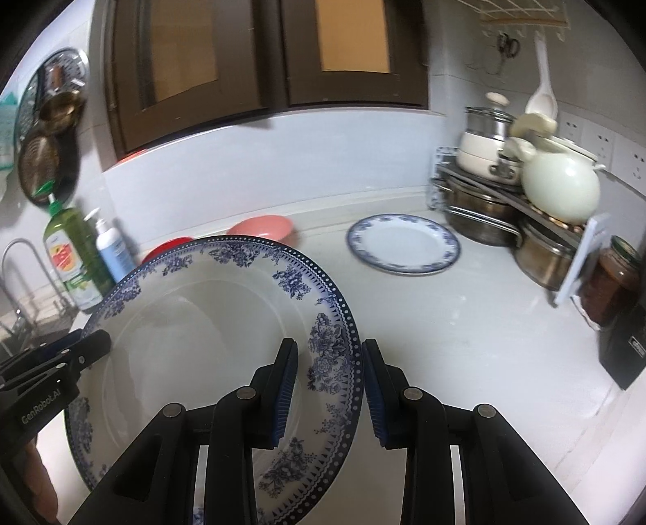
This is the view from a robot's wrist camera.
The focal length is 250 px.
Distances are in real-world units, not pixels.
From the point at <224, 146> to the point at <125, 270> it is 31.9 centimetres.
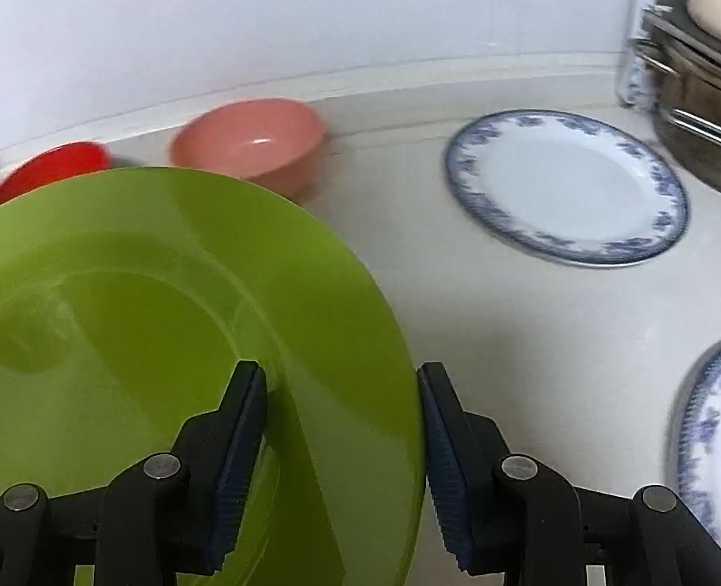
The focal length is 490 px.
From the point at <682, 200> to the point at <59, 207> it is 43.0 centimetres.
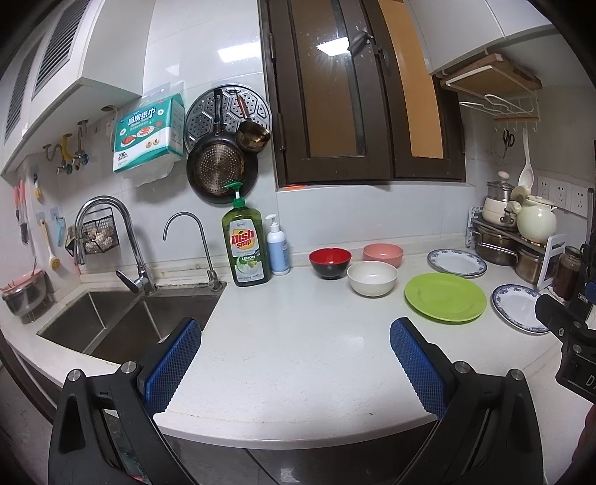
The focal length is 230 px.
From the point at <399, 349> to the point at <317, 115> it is 74.6 centimetres.
